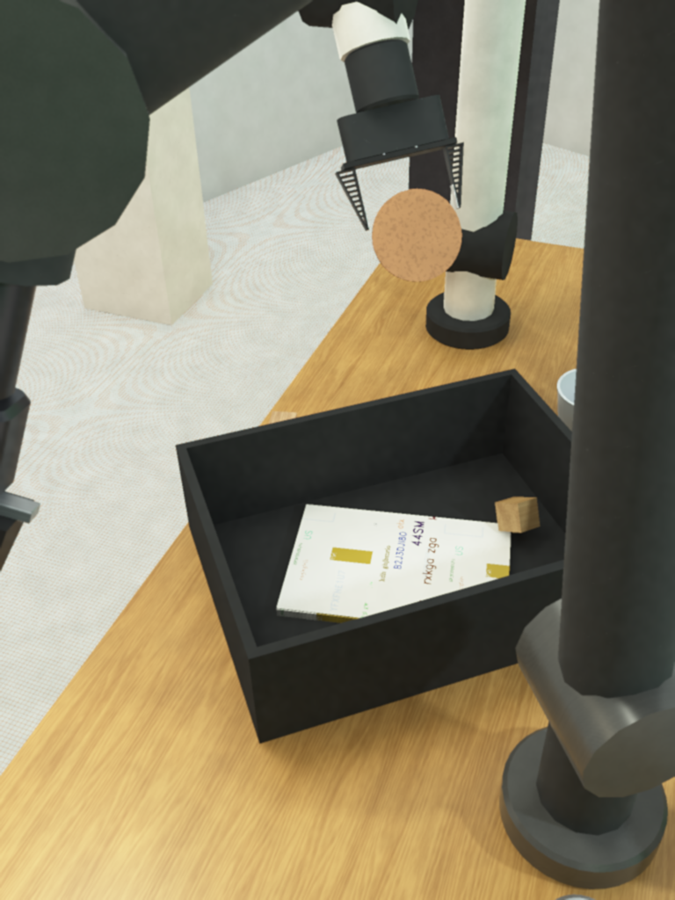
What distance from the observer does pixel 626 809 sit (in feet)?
2.348

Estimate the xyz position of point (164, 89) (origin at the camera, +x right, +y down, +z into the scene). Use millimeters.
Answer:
(-66, -137, 354)

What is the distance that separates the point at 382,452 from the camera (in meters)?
1.074

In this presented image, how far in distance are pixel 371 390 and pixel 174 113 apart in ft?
6.178

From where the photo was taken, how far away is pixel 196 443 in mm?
982

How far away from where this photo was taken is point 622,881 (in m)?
0.722

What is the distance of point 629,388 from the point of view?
455mm

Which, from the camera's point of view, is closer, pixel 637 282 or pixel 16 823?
pixel 637 282

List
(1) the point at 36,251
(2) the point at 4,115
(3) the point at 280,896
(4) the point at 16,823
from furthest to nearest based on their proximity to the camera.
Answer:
(4) the point at 16,823 > (3) the point at 280,896 > (1) the point at 36,251 > (2) the point at 4,115

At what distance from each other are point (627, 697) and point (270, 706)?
323 mm

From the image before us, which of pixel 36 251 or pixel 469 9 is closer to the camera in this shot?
pixel 36 251

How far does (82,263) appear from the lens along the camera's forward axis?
3045mm

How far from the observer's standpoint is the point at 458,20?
176.8 centimetres

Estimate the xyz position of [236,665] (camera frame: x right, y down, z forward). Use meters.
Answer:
(-0.095, 0.203, 0.874)

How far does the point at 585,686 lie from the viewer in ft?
2.040

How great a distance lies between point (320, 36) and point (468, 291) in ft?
9.878

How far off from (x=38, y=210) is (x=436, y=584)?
68.6 cm

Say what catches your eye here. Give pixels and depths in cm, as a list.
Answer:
- block [517, 514]: 99.1 cm
